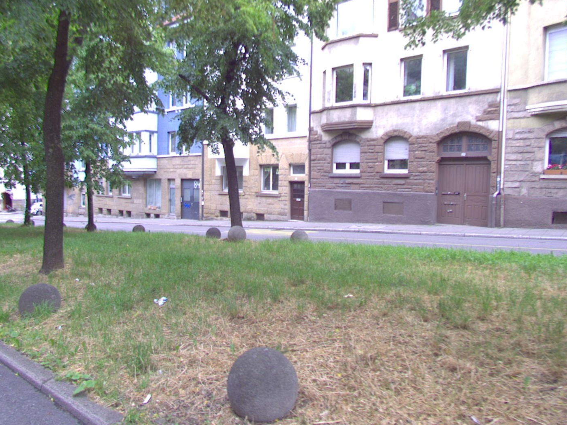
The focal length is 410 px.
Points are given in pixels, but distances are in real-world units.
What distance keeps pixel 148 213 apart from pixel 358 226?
1864cm

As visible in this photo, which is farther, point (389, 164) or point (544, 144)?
point (389, 164)

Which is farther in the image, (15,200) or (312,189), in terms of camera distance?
(15,200)

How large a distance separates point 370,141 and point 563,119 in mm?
7337

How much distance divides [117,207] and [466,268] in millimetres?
32288

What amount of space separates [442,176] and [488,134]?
2425mm

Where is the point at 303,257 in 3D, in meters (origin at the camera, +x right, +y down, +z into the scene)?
(0.34, 0.78, 7.31)

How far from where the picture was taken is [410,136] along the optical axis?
18132 mm

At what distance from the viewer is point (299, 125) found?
71.2 ft

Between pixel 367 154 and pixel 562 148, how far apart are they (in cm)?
856

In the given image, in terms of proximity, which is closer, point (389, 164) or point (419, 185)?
point (419, 185)

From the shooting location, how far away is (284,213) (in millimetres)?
22658

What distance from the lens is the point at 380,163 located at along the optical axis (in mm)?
19069

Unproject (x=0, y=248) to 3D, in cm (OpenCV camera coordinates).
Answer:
(-723, 90, 1000)

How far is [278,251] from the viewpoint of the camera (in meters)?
8.02

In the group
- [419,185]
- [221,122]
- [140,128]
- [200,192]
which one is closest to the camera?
[221,122]

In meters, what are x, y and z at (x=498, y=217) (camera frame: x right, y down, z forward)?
(8.25, 0.16, 16.17)

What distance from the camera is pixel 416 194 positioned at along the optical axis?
1806 centimetres

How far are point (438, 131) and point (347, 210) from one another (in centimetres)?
540

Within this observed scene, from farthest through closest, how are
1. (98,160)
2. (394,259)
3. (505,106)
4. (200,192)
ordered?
(200,192) > (505,106) > (98,160) > (394,259)

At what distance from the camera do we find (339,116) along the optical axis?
19.7 metres

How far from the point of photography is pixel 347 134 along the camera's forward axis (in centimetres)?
1997

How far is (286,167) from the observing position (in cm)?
2242
